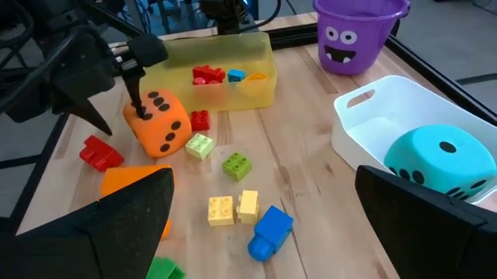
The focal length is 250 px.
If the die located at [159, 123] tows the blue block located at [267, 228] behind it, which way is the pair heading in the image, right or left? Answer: Left.
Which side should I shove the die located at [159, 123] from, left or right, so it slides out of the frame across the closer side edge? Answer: Right.
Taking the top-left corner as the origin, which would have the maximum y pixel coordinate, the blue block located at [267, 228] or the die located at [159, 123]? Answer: The blue block.
